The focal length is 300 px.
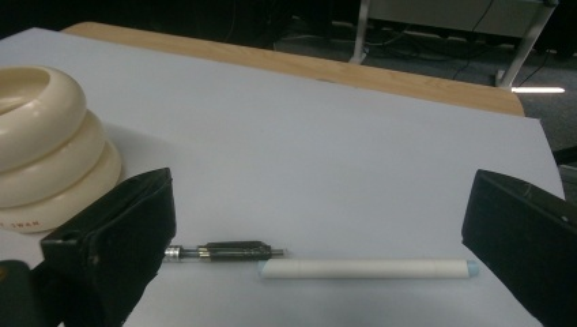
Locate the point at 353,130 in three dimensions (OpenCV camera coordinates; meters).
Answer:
(0.069, -0.035, 0.315)

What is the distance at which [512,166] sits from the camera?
0.895 ft

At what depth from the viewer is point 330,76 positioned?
434 millimetres

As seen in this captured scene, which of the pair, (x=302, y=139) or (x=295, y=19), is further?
(x=295, y=19)

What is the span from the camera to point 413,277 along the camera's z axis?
19.8 cm

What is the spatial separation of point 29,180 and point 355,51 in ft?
5.476

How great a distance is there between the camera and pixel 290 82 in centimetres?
38.6

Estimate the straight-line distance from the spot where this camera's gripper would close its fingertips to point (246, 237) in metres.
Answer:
0.132

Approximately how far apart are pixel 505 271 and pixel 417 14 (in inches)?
66.48

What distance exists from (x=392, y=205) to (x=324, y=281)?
0.291 feet

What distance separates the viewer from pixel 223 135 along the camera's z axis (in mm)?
314

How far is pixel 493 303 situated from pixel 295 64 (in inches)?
15.08

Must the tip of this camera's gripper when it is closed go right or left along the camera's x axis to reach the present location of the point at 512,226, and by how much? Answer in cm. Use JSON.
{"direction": "right", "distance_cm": 4.5}

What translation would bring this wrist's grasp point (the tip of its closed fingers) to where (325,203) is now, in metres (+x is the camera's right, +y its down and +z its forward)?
(0.023, 0.027, 0.136)

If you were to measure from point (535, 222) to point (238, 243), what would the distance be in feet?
0.598

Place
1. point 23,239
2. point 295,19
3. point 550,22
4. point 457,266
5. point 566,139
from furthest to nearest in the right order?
1. point 295,19
2. point 550,22
3. point 566,139
4. point 23,239
5. point 457,266

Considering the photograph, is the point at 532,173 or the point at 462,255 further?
the point at 532,173

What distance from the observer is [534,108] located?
1367mm

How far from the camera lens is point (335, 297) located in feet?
0.639

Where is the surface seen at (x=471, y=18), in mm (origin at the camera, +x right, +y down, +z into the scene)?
(860, -677, 1375)

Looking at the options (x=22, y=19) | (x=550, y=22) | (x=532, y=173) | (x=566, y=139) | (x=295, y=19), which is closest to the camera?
(x=532, y=173)

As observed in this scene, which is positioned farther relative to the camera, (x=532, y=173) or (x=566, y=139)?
(x=566, y=139)

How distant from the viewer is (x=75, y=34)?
562mm

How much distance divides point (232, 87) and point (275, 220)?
209 millimetres

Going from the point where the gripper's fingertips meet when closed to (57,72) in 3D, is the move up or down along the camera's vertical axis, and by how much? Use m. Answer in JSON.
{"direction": "up", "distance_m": 0.074}

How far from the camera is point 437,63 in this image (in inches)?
65.83

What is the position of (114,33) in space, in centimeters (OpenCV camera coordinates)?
(-33.4, -25.0, 56.6)
